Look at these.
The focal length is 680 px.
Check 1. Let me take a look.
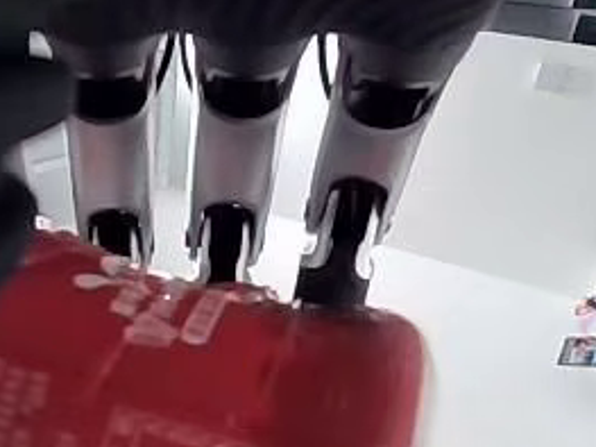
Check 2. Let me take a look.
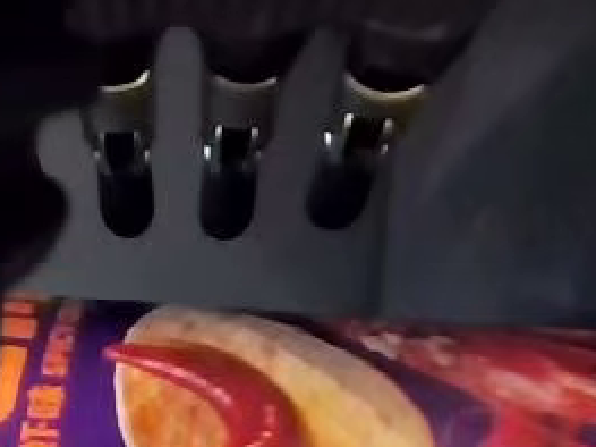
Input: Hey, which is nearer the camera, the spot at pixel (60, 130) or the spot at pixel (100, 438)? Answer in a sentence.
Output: In the comparison between the spot at pixel (60, 130) and the spot at pixel (100, 438), the closer to the camera is the spot at pixel (100, 438).
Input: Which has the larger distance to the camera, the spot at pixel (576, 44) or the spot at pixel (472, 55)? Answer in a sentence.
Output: As for the spot at pixel (576, 44) and the spot at pixel (472, 55), the farther away is the spot at pixel (472, 55).
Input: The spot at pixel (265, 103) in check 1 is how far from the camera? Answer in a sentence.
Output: From the look of it, the spot at pixel (265, 103) in check 1 is 5.5in from the camera.
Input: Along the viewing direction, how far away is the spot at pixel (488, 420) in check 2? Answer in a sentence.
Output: In camera coordinates, the spot at pixel (488, 420) in check 2 has a depth of 4.0in.
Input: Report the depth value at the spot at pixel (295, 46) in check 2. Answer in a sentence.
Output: The depth at the spot at pixel (295, 46) in check 2 is 5.0in.
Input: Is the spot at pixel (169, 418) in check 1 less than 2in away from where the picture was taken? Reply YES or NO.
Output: NO
